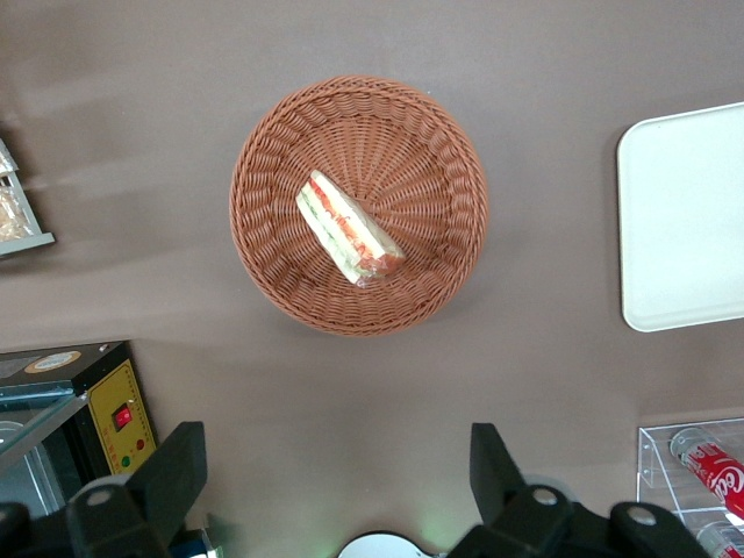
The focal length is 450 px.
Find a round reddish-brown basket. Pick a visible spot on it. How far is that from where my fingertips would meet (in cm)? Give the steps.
Where the fingertips would meet: at (341, 429), depth ≈ 16.3 cm
Round reddish-brown basket: at (433, 149), depth ≈ 52.0 cm
Ahead = object depth - fingertip depth = 52.0 - 16.3 = 35.7 cm
Right of the fingertips ≈ 7.9 cm
Down from the fingertips ≈ -20.9 cm
Straight-line distance = √(ahead² + right² + down²) = √(35.7² + 7.9² + (-20.9)²) = 42.1 cm
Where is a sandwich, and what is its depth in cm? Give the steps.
Location: (348, 230)
Edge pixels: (324, 249), (363, 210)
Apparent span = √((363 - 324)² + (249 - 210)²) = 55 px
True span ≈ 5.8 cm
Depth = focal length · true span / apparent span = 450 · 5.8 / 55 = 47.5 cm
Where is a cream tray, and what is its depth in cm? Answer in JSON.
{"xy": [685, 222], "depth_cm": 55.2}
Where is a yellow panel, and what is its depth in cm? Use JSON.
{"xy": [117, 414], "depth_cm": 57.5}
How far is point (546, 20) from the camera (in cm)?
49.7
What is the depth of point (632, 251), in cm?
56.4
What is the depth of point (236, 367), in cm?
63.1
